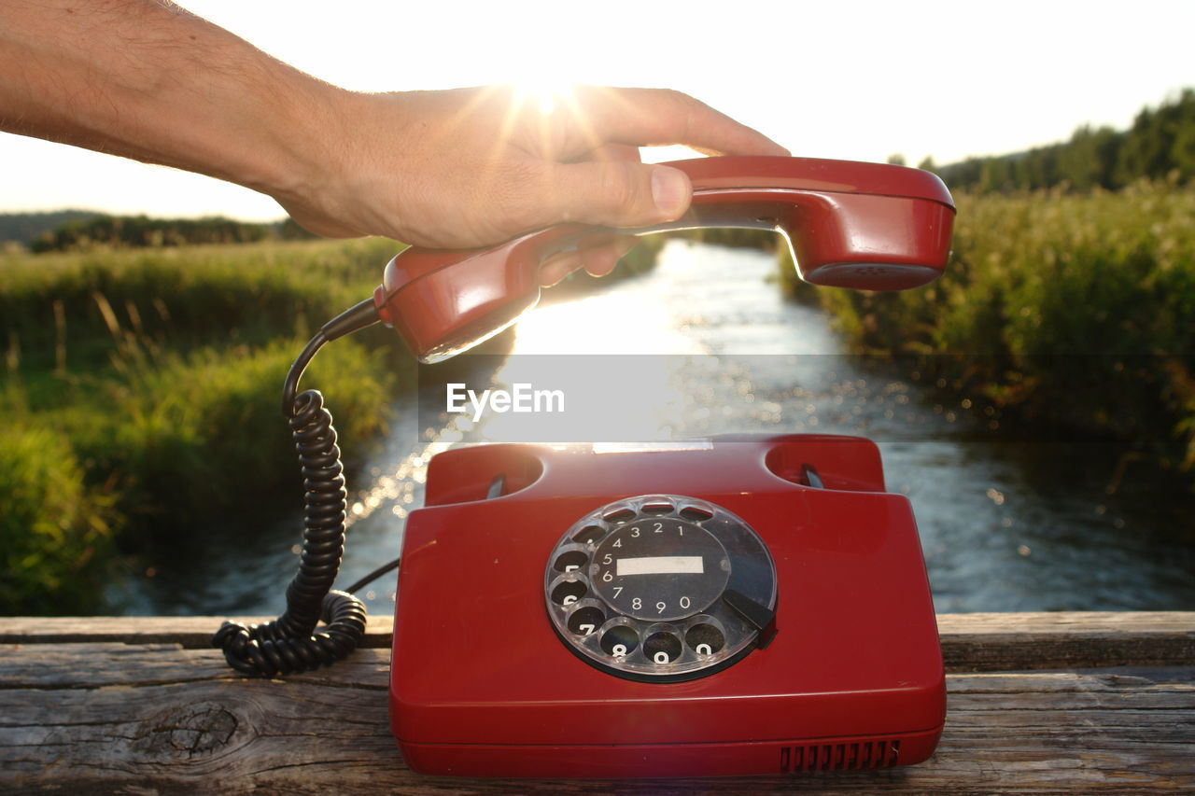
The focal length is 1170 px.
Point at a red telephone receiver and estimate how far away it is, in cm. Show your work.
Position in the image: (728, 195)
Edge pixels: (374, 300), (948, 195)
Apparent size = √((948 − 374)² + (300 − 195)²) = 584 px
True size ≈ 23.4 cm
Distance from the camera = focal length × true size / apparent size = 1170 × 23.4 / 584 = 46.9 cm
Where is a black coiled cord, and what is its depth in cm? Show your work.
Position in the image: (319, 540)
Edge pixels: (290, 673), (337, 318)
Apparent size = √((337 − 290)² + (673 − 318)²) = 358 px
True size ≈ 14.6 cm
Distance from the camera = focal length × true size / apparent size = 1170 × 14.6 / 358 = 47.7 cm
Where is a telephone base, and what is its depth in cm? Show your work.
Position in the image: (672, 759)
Edge pixels: (404, 759), (930, 754)
Apparent size = √((930 − 404)² + (759 − 754)²) = 526 px
True size ≈ 17.1 cm
Distance from the camera = focal length × true size / apparent size = 1170 × 17.1 / 526 = 38.0 cm
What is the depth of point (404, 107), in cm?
40.4
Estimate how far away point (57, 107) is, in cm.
39.2
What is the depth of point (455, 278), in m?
0.452
